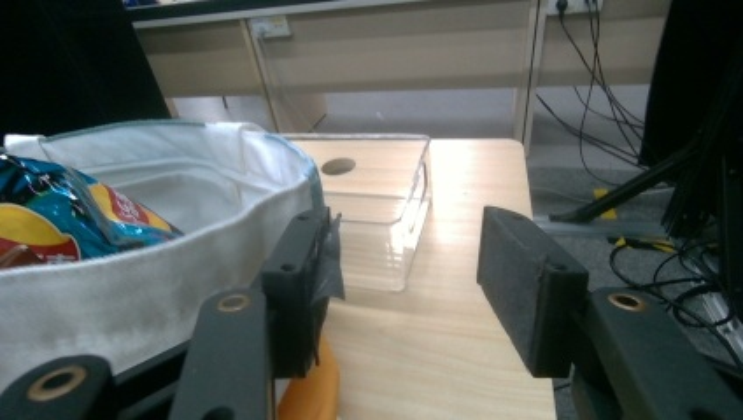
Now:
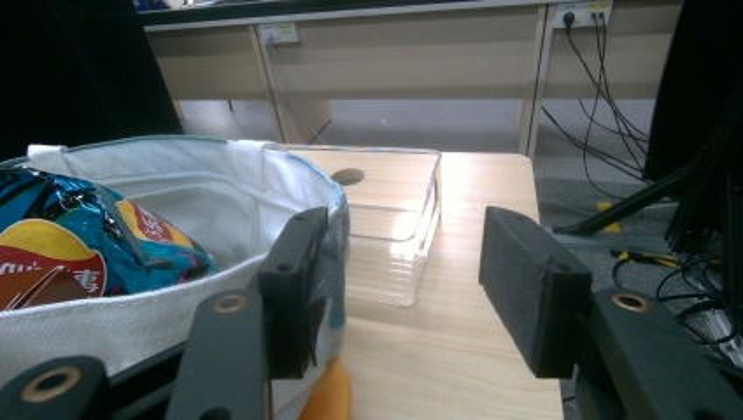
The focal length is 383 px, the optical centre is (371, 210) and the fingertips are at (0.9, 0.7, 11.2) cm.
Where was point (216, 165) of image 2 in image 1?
[196, 150]
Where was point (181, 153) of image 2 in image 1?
[160, 139]
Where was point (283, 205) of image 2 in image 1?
[262, 187]
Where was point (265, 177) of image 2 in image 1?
[244, 160]
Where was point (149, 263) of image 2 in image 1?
[119, 242]
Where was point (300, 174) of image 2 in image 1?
[277, 153]
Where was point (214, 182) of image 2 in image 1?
[196, 169]
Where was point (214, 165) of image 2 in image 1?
[194, 150]
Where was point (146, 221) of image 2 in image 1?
[121, 205]
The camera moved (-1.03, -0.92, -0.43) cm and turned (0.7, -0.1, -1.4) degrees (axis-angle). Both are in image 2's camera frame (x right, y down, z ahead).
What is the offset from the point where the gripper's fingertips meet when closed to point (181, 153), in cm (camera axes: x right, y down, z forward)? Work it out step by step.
Same point in image 1: (160, 139)
Lens distortion: small
Corrected for the turn = (160, 139) rotated by (-0.7, 0.1, 1.4) degrees = (163, 139)
Parallax in x = 163 - 181 = -18 px
Pixels from centre = 163 - 371 = -208 px
Depth = (focal length * move right - pixels from centre * move ahead) / parallax = (383 * (-1.03) - (-208) * (-0.43)) / (-18) = (-394.49 - 89.44) / (-18) = -483.93 / (-18) = 26.9 cm
Right of the camera: about -13.4 cm
Down from the camera: about -4.1 cm
Offset = (right, down, depth) - fingertips = (-13.4, -4.1, 26.9) - (0.9, 0.7, 11.2) = (-14.3, -4.8, 15.7) cm
Is that point where the fingertips would close? no
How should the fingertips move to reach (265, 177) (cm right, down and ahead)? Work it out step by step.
Same point in image 1: (244, 160)
Lens distortion: small
Corrected for the turn = (244, 160) rotated by (-0.7, 0.1, 1.4) degrees = (246, 162)
Parallax in x = 246 - 265 = -19 px
Pixels from centre = 246 - 371 = -125 px
Depth = (focal length * move right - pixels from centre * move ahead) / parallax = (383 * (-1.03) - (-125) * (-0.43)) / (-19) = (-394.49 - 53.75) / (-19) = -448.24 / (-19) = 23.6 cm
Right of the camera = (x - centre x) * depth / focal length = (265 - 371) * 23.6 / 383 = -6.5 cm
Down from the camera = (y - centre y) * depth / focal length = (177 - 210) * 23.6 / 383 = -2.0 cm
Offset = (right, down, depth) - fingertips = (-6.5, -2.0, 23.6) - (0.9, 0.7, 11.2) = (-7.4, -2.7, 12.4) cm
Is that point where the fingertips would close? no
